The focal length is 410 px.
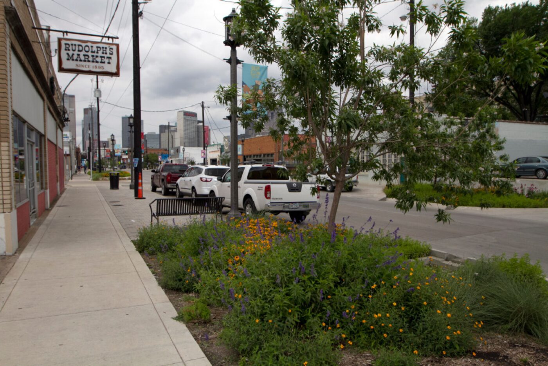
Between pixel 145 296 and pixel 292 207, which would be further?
pixel 292 207

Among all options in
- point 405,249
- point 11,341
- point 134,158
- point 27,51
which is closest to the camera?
point 11,341

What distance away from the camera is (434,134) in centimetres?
514

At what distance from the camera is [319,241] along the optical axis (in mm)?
4910

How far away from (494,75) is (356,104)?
68.9 inches

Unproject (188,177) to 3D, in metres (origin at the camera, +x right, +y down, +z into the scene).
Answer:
(-3.85, -0.24, 18.50)

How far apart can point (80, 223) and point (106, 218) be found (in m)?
1.10

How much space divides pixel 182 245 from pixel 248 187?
5722 mm

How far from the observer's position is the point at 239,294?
4238 millimetres

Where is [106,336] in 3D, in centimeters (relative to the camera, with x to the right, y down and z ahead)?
(-167, 153, 409)

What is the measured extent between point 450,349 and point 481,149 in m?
2.29

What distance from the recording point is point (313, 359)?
3324 millimetres

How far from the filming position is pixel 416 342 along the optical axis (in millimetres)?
3740

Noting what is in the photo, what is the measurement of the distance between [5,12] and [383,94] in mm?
6996

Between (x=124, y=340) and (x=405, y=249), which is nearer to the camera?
(x=124, y=340)

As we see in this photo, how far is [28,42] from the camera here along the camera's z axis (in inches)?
374

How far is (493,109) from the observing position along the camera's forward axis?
14.5 m

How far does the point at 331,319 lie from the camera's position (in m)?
3.92

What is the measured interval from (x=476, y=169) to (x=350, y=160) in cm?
153

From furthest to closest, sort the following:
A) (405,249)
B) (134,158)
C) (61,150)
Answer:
(61,150), (134,158), (405,249)

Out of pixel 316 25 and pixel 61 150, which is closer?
pixel 316 25

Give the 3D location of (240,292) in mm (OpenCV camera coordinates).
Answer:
(-354, 1148, 4301)

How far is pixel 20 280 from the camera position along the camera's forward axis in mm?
5973
